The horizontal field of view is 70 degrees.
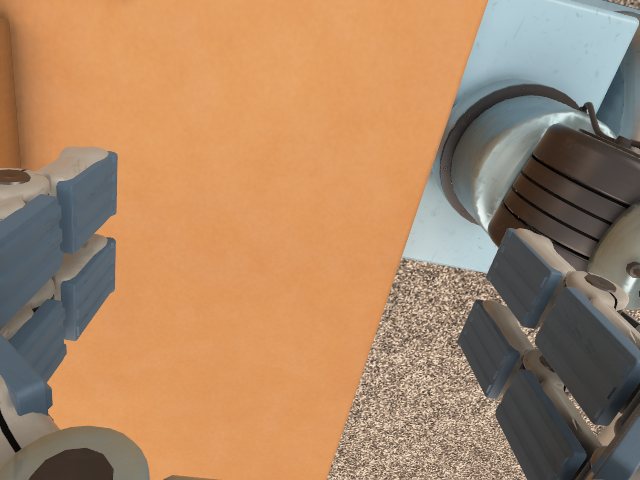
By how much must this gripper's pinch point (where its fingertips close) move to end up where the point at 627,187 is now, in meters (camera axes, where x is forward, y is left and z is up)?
(0.243, -0.268, 0.051)

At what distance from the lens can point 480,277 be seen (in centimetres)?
147.7

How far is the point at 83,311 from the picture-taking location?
126 millimetres

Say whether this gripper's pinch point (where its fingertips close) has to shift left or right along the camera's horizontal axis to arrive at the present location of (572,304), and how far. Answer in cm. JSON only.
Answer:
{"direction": "right", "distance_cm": 6.6}

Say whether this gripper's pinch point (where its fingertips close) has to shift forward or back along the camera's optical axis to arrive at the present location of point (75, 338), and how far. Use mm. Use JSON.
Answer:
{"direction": "back", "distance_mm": 23}

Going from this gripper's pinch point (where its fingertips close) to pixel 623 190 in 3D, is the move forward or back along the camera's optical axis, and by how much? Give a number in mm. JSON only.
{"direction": "forward", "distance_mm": 245}

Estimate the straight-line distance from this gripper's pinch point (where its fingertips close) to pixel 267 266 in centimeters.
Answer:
45.5

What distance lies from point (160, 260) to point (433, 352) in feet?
4.089

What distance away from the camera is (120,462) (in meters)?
0.049

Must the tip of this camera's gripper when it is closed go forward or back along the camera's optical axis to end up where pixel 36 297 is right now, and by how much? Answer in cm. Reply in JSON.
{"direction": "back", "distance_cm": 3.8}

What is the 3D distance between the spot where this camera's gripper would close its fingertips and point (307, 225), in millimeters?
426

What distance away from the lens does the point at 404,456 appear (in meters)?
1.857

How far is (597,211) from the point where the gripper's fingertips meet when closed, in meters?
0.359

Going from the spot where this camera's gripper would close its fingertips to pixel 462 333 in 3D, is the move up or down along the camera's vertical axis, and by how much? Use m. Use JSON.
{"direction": "down", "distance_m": 0.027}

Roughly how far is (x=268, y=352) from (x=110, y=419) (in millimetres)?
282

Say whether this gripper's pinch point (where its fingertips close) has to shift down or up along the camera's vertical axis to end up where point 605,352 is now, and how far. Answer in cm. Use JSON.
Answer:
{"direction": "down", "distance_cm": 1.9}

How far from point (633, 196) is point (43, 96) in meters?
0.588

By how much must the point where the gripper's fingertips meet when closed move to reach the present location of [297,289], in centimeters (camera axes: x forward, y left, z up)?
(46.8, 2.6, -6.1)

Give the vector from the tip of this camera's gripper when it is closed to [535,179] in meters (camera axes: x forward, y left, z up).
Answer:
(0.294, -0.213, 0.064)

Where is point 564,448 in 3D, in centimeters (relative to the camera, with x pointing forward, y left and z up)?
(10.7, -5.7, -4.9)
